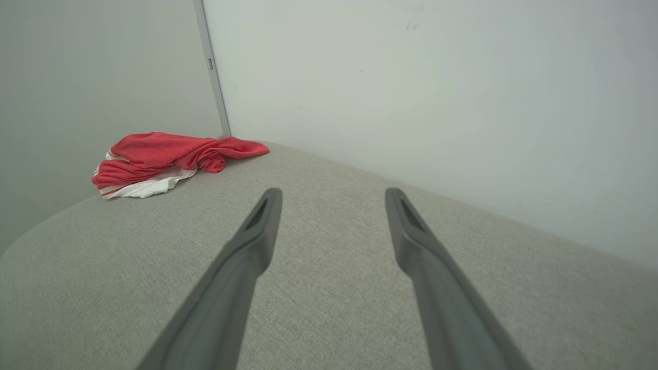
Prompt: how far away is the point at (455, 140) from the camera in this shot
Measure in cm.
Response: Roughly 52.2 centimetres from the viewpoint.

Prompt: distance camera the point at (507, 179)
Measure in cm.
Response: I'd say 49.2 centimetres.

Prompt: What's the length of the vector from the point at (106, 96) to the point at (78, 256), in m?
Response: Approximately 0.574 metres.

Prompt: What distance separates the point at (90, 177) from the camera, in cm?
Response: The camera is 72.2 centimetres from the point at (90, 177).

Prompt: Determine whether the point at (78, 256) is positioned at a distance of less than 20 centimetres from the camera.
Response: no

